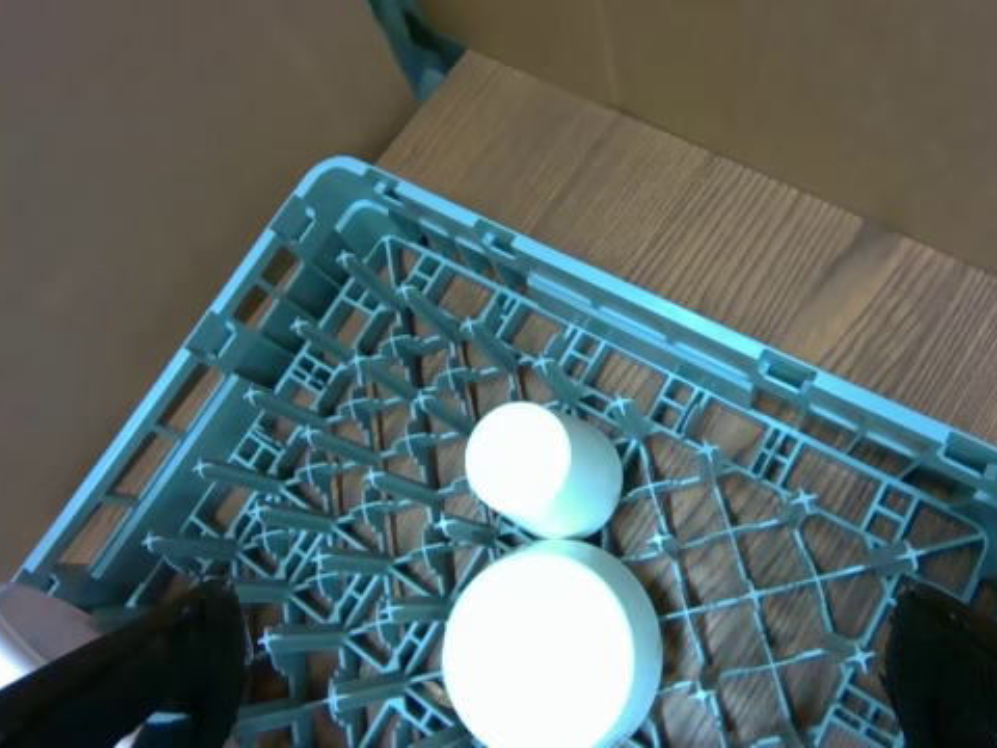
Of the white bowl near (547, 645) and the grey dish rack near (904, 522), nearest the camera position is the white bowl.
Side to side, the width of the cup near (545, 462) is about 0.062 meters.
